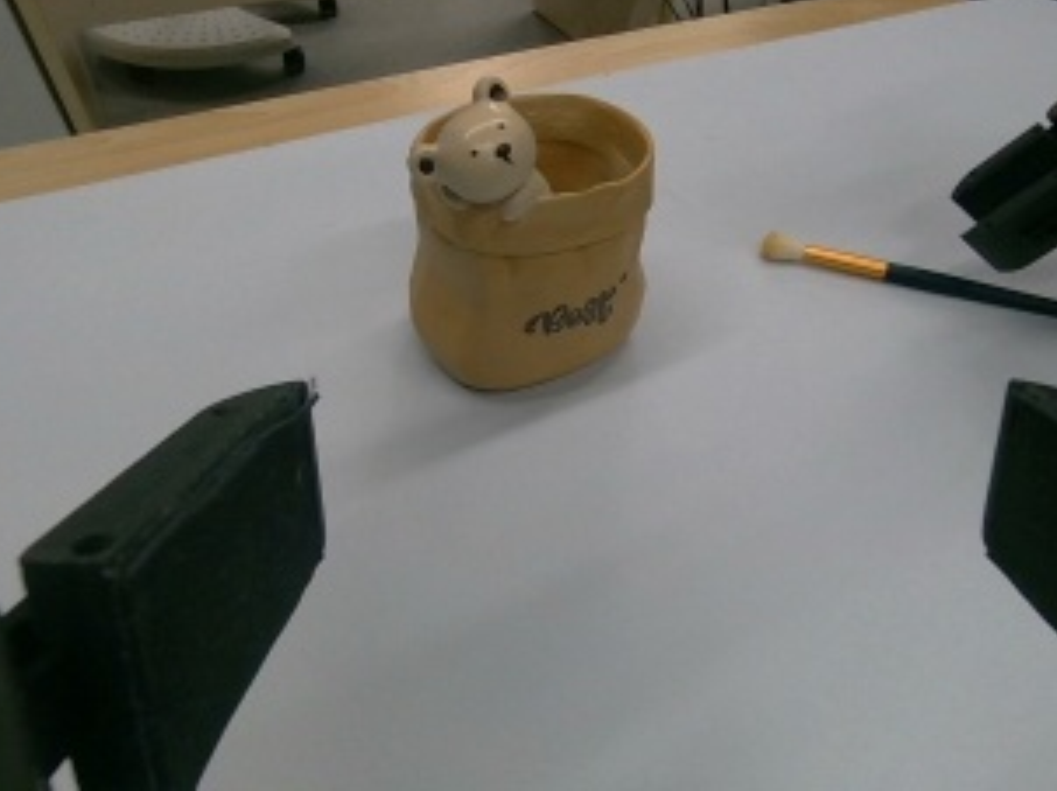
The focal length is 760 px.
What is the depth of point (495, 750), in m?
0.183
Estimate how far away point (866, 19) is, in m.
0.587
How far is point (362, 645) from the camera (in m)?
0.200
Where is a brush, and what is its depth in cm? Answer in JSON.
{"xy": [782, 250], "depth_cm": 32.9}
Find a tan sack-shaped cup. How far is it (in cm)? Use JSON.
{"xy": [530, 166], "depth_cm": 20.8}
